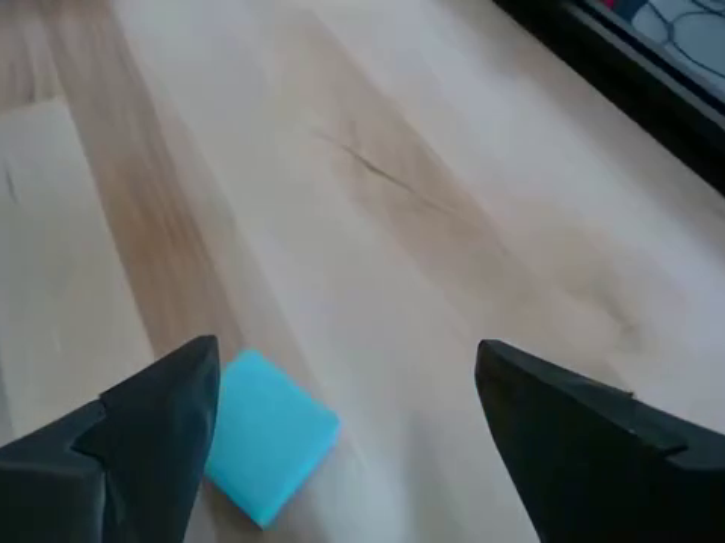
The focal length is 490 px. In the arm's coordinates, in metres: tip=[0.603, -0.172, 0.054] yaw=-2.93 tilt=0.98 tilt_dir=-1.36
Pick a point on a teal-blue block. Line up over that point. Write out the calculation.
Teal-blue block: pixel (274, 438)
Going straight down, the gripper lands at: (341, 423)
Gap right in the image ≈ -0.018 m
Gap up in the image ≈ -0.009 m
Image right, in the arm's axes = (cos(yaw), sin(yaw)) = (cos(-2.93), sin(-2.93)) = (-0.978, -0.210)
Image up, in the arm's axes = (-sin(yaw), cos(yaw)) = (0.210, -0.978)
Move = gap right * image right + gap up * image up = -0.018 * (-0.978, -0.210) + (-0.009) * (0.210, -0.978) = (0.016, 0.013) m
Goal = tip + move = (0.603, -0.172) + (0.016, 0.013) = (0.619, -0.159) m
Length of the move = sqrt(0.016^2 + 0.013^2) = 0.021 m
Lined up already (within 0.02 m)? 0.021 >= 0.02, so no
